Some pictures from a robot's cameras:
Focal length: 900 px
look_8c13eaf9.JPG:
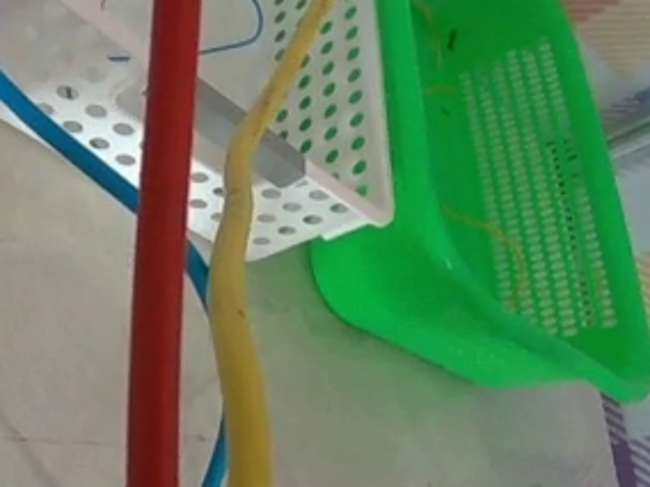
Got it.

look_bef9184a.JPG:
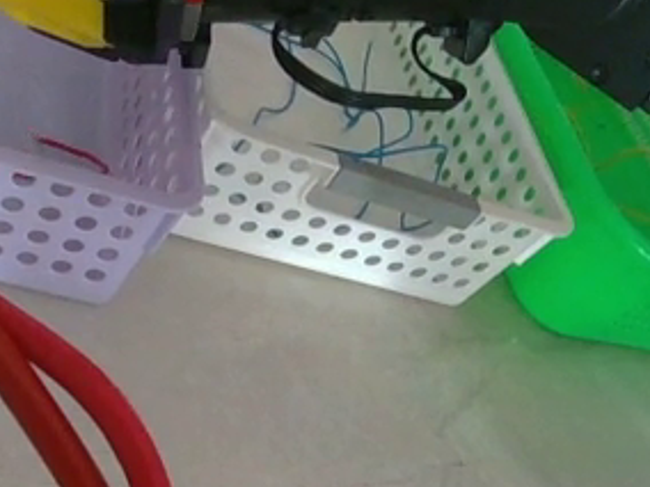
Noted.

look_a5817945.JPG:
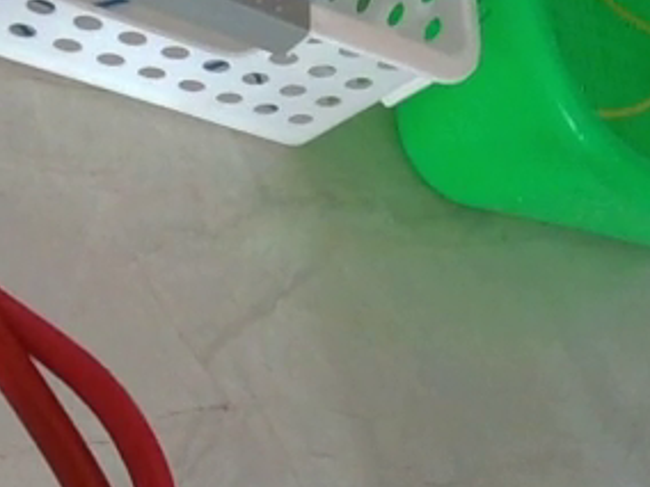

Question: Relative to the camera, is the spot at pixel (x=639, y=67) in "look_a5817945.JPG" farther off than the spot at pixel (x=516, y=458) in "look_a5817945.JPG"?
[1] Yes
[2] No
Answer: 1

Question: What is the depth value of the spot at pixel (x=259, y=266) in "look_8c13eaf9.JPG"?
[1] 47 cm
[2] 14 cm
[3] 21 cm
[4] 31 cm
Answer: 1

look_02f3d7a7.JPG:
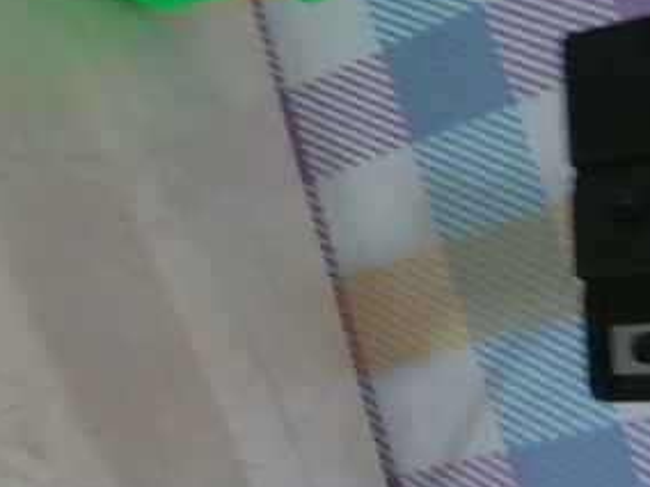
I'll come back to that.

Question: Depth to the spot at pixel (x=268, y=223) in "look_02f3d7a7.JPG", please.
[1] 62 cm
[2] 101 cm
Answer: 1

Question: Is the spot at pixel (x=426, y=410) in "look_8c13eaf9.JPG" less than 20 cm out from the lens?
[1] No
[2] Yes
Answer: 1

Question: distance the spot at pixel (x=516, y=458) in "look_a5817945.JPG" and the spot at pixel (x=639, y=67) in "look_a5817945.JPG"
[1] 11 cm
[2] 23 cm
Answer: 2

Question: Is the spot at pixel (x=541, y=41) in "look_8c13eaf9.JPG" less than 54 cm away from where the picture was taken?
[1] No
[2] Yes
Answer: 1

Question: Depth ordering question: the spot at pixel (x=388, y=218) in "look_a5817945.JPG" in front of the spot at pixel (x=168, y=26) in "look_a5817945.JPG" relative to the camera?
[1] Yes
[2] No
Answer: 2

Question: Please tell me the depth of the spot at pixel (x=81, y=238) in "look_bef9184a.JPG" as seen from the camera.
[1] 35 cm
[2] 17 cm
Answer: 1

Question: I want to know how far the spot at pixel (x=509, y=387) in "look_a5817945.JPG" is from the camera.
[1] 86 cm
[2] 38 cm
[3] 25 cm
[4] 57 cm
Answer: 2

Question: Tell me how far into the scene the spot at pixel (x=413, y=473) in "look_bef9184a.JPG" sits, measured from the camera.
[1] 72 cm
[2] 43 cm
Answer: 2

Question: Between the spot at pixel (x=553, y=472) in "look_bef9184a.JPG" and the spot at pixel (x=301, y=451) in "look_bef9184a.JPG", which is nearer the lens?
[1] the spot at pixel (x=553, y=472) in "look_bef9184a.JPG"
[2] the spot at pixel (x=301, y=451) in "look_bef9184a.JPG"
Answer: 2

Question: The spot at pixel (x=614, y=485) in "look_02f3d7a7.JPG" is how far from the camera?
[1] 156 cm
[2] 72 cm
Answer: 2

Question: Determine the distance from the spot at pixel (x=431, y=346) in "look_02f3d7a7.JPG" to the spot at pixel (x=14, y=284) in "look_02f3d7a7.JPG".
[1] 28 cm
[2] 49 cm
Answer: 2

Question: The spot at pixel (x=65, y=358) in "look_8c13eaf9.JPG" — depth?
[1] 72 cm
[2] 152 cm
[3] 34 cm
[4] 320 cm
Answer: 3

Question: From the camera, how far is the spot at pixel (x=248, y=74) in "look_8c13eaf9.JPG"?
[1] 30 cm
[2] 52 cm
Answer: 2

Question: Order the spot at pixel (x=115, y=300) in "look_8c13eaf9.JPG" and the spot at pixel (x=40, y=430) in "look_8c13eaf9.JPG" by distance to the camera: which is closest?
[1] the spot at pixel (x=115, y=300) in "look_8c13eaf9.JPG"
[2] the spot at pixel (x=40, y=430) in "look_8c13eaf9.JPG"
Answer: 2

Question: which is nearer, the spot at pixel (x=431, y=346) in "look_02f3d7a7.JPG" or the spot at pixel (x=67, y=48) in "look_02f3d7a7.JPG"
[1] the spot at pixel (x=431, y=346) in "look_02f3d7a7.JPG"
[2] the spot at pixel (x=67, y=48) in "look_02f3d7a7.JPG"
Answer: 2

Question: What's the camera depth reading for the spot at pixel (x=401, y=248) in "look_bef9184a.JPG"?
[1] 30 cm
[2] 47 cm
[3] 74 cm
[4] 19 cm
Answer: 2

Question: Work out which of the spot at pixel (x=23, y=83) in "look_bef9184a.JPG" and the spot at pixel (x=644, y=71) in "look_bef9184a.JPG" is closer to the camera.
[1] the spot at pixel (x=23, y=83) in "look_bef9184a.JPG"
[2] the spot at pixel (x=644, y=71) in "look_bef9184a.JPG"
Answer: 2

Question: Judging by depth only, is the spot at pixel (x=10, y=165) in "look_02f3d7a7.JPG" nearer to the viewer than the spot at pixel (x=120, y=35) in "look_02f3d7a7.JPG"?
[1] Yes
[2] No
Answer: 1

